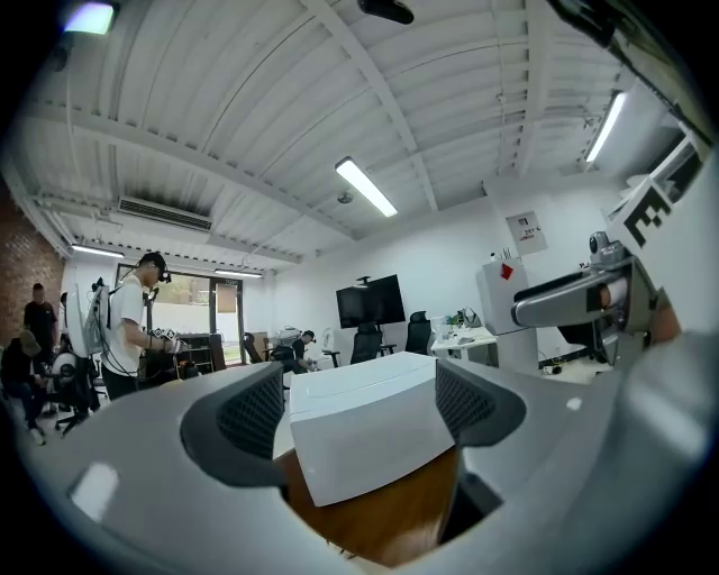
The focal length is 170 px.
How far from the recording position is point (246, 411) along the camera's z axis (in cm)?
4.8
